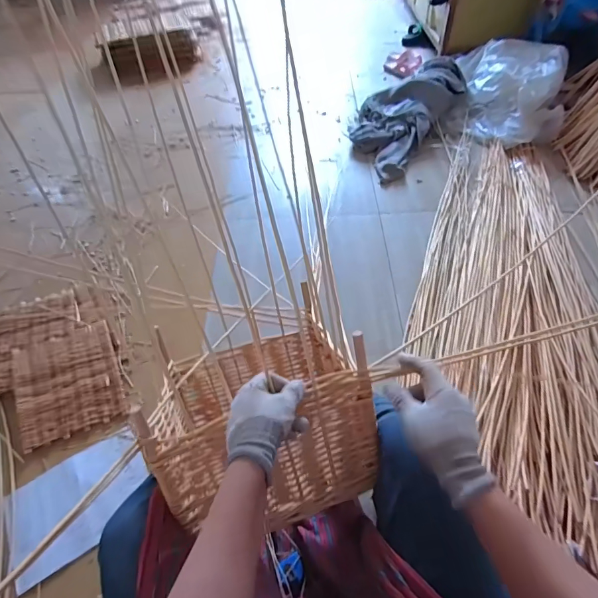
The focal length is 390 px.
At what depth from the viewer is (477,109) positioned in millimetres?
1699

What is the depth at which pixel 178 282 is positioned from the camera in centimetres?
140.7

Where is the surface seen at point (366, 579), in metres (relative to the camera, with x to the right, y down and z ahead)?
(0.091, 0.377, 0.523)

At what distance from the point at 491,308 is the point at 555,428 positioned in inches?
13.63

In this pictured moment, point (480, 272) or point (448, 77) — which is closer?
point (480, 272)

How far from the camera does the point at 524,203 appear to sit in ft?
4.50

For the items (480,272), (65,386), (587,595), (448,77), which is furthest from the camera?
(448,77)

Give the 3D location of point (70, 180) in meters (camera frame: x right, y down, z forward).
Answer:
(-0.967, -0.501, 1.648)

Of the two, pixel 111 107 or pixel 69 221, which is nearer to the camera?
pixel 69 221

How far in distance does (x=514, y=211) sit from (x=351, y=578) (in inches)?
49.63

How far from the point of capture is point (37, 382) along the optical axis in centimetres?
104.1

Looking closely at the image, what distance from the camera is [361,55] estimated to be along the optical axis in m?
2.28

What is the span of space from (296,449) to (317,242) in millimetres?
626

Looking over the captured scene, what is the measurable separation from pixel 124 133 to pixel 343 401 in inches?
72.80

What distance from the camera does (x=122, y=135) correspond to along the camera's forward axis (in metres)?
1.85

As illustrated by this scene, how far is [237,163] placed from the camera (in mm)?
1472

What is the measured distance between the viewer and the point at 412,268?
1.28m

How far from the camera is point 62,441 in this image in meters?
1.00

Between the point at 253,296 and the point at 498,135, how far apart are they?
132.3cm

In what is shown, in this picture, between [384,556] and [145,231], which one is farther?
[145,231]

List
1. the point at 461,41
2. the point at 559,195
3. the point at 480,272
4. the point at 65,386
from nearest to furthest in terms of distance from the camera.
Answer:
the point at 65,386
the point at 480,272
the point at 559,195
the point at 461,41

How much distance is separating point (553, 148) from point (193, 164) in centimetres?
152.4

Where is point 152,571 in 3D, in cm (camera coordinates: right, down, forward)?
(-17.5, 32.7, 46.7)
